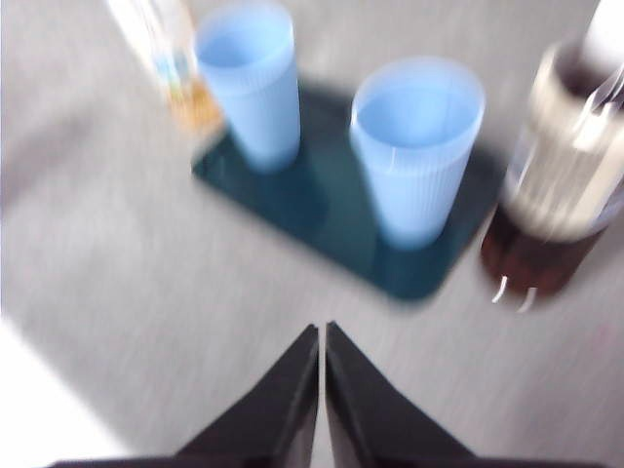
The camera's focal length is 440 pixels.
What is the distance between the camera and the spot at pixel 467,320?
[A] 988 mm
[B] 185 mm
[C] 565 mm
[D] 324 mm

[D] 324 mm

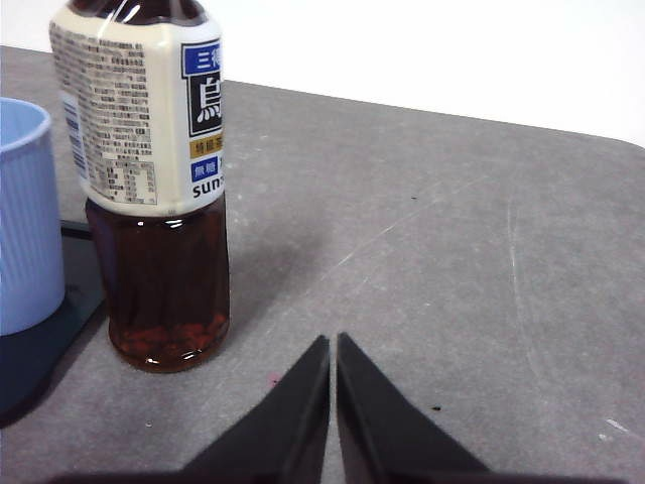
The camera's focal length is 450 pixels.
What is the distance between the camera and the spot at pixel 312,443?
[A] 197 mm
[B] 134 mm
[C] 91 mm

[C] 91 mm

